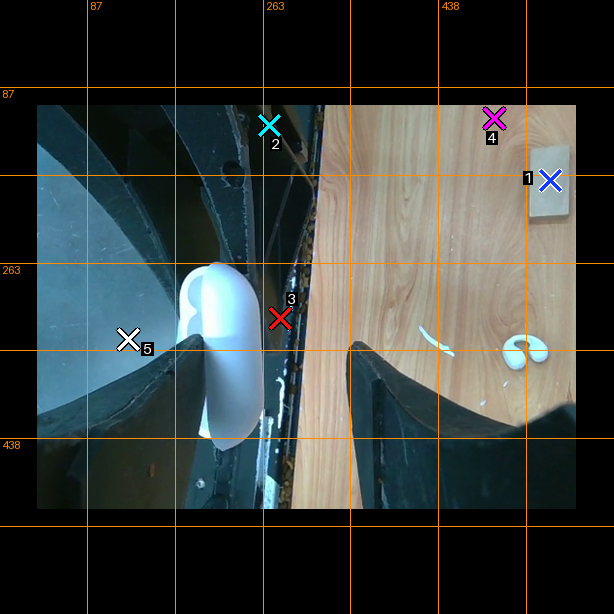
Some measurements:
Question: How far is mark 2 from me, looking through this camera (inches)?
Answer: 5.7

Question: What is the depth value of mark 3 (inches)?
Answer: 7.3

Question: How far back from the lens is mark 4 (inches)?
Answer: 12.6

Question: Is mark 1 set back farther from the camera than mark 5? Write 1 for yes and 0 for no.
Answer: 0

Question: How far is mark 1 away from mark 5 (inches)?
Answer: 16.6

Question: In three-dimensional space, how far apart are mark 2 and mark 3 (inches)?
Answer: 3.2

